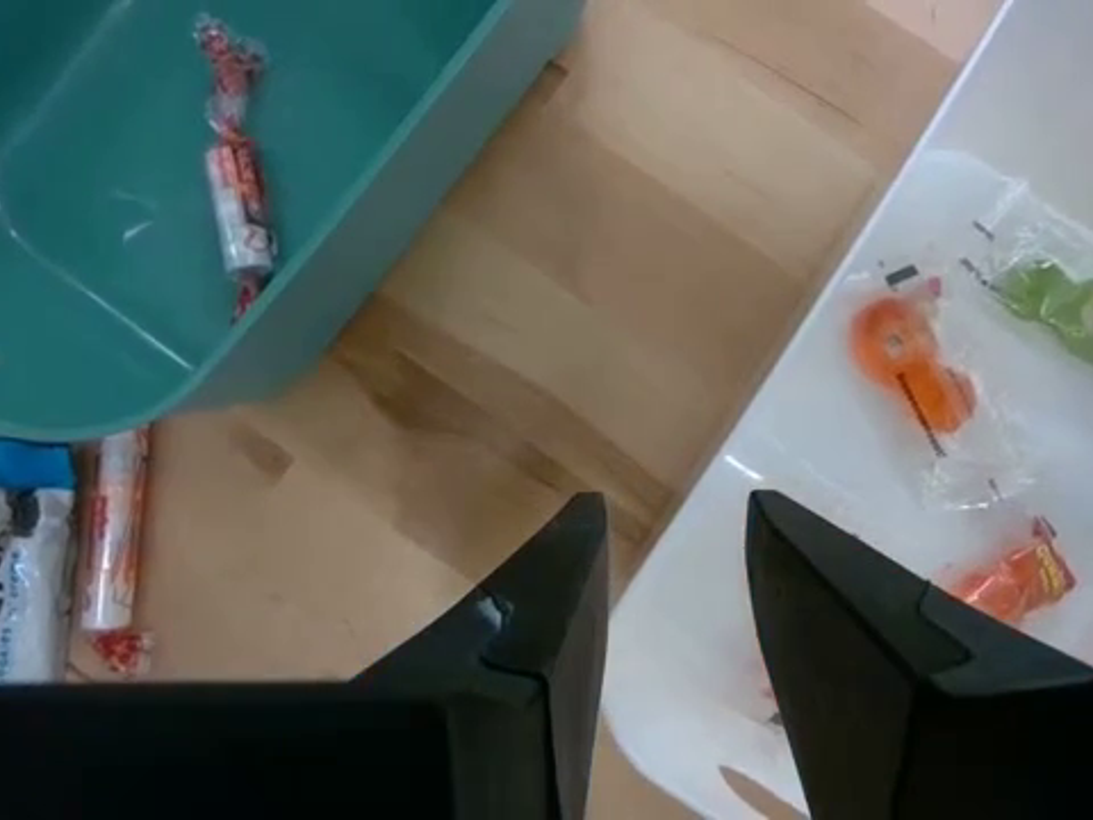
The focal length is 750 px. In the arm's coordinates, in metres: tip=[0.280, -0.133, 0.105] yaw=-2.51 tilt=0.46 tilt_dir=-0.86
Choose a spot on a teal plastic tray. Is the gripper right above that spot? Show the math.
Teal plastic tray: pixel (64, 283)
Where the gripper would land: (676, 502)
Gap right in the picture ≈ -0.178 m
Gap up in the picture ≈ 0.061 m
Picture right, in the arm's axes = (cos(yaw), sin(yaw)) = (cos(-2.51), sin(-2.51)) = (-0.807, -0.590)
Picture up, in the arm's axes = (-sin(yaw), cos(yaw)) = (0.590, -0.807)
Move = gap right × picture right + gap up × picture up = -0.178 × (-0.807, -0.590) + 0.061 × (0.590, -0.807) = (0.180, 0.056) m
Goal = tip + move = (0.280, -0.133) + (0.180, 0.056) = (0.460, -0.077) m
Distance to move = √(0.180² + 0.056²) = 0.189 m
Lined up (within 0.02 m)? 0.189 ≥ 0.02, so no
